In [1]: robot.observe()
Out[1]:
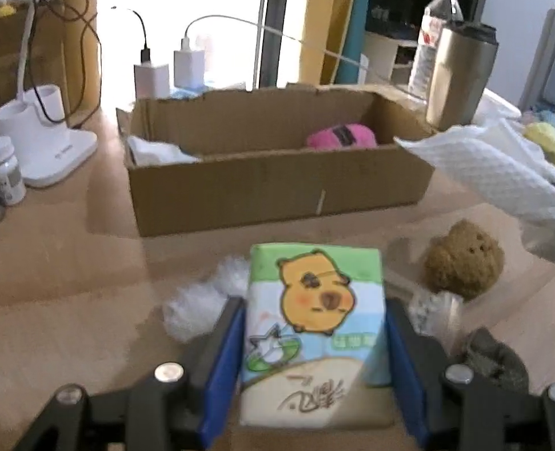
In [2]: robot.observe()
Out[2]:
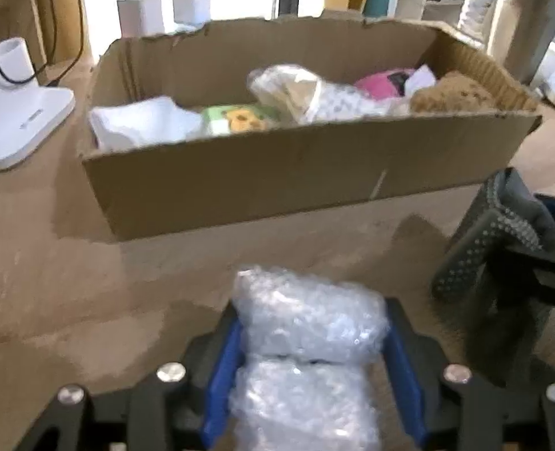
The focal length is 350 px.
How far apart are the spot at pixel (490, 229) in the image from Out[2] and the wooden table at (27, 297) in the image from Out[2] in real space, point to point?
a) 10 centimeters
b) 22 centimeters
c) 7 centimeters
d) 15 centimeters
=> b)
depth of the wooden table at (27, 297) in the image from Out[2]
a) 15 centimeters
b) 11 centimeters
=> a)
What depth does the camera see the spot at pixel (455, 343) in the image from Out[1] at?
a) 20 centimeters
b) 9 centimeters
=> a)
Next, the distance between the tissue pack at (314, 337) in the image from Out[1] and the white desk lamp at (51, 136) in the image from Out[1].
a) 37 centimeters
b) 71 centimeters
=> a)
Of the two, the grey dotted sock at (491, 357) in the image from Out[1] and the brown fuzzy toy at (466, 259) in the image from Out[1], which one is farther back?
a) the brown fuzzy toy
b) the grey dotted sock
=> a)
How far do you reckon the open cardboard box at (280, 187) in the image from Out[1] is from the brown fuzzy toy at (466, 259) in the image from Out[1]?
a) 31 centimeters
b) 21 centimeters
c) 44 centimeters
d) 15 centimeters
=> d)
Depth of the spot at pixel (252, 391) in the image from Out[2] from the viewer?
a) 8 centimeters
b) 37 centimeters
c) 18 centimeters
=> a)
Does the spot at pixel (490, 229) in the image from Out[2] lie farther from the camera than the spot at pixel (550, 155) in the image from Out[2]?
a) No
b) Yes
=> a)
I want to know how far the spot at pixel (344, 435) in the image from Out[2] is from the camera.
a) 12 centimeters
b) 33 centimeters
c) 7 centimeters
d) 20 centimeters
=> c)
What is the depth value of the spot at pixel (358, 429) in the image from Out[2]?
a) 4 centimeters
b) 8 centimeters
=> b)
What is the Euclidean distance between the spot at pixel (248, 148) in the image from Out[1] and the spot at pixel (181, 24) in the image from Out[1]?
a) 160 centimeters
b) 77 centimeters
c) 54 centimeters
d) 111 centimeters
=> a)
